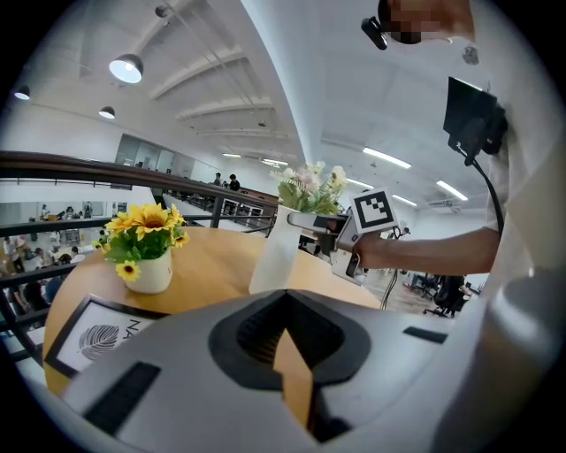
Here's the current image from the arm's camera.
Prompt: From the viewpoint of this shot, is the vase at 271,262 under 0.4 m away?
Response: Yes.

Prompt: Depth of the spot at 399,188 from the viewer in m? Just the number.
Response: 4.18

Prompt: Estimate depth: the spot at 390,127. Measure in m. Just the number.
Response: 2.01

Prompt: What's the difference between how far the spot at 259,181 is and how far the spot at 378,130 is from the camera in m? Just the number.
Response: 3.01

Prompt: 0.1 m: is the spot at 322,205 farther than that from the camera?
Response: Yes.

Prompt: How far is it from the spot at 240,254 over to the vase at 271,262 in m? Just the number.
Response: 0.27

Prompt: Of the two, the spot at 355,177 and the spot at 240,254, which is closest to the camera?
Response: spot at 240,254

